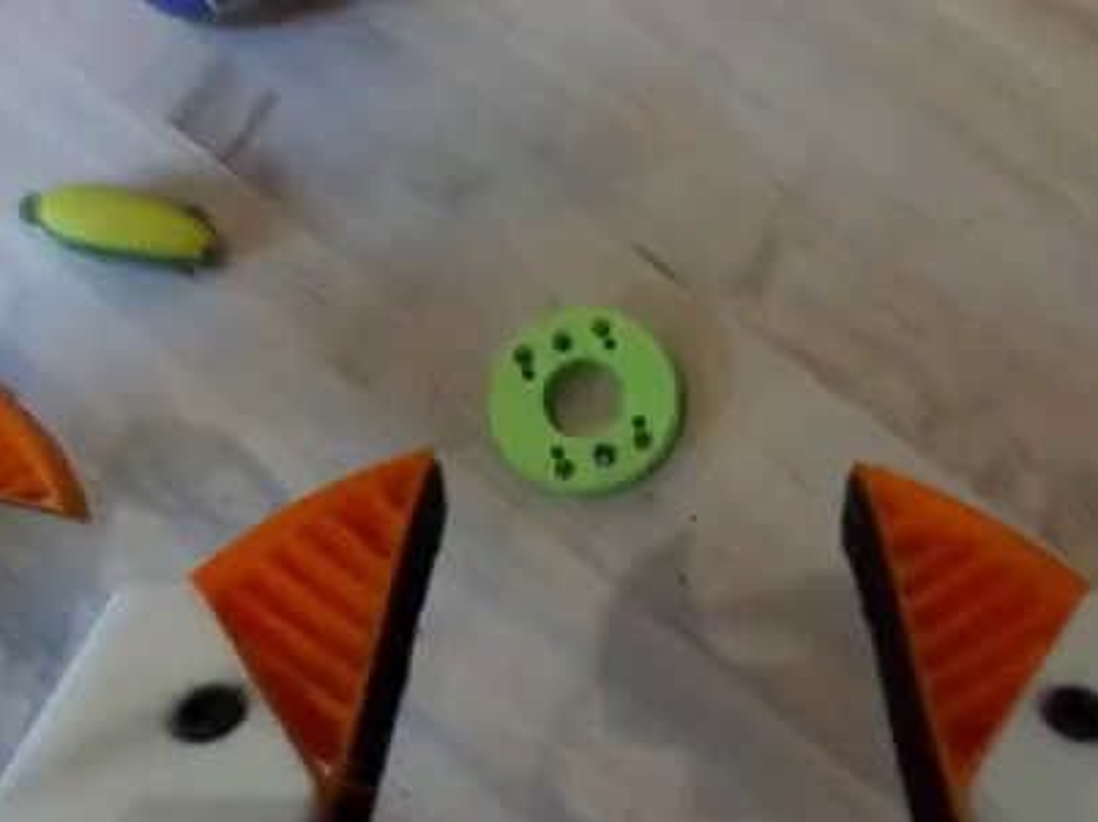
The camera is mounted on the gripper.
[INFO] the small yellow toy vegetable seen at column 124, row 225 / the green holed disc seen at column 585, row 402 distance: 24.1 centimetres
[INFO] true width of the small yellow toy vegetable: 3.6 centimetres
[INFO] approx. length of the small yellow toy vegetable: 10.0 centimetres
